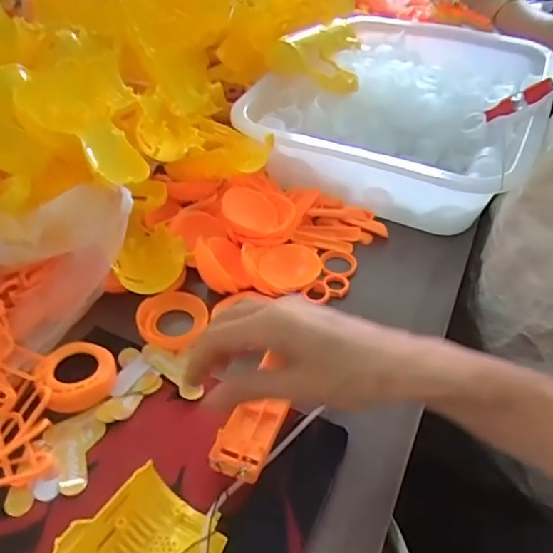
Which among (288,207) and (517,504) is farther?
(288,207)

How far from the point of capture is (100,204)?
1.358ft

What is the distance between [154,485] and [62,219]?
20.1 centimetres

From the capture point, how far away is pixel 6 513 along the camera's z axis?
1.113 feet

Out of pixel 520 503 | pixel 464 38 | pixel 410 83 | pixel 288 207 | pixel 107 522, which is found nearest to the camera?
pixel 107 522

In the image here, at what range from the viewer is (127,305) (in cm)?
45.5

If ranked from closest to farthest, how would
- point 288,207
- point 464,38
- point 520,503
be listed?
point 520,503
point 288,207
point 464,38

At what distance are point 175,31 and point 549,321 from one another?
48.7cm

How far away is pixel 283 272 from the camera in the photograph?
1.532ft

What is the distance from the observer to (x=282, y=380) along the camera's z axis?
0.993 feet

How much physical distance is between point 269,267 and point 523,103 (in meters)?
0.34

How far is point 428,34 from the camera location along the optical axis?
753 millimetres

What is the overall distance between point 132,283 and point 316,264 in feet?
0.53

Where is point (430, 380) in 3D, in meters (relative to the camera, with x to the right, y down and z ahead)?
(0.080, 0.054, 0.282)

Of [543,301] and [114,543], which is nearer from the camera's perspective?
[114,543]

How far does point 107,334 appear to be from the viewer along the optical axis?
0.45m

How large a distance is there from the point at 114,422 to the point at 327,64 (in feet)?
1.50

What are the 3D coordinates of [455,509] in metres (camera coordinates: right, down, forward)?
(0.144, 0.188, 0.436)

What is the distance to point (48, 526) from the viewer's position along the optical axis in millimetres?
331

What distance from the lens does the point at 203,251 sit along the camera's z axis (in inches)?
17.79

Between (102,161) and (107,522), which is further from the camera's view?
(102,161)

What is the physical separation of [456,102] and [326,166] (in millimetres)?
209

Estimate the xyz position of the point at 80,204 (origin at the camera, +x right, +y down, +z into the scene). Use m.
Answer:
(-0.146, -0.054, 0.405)
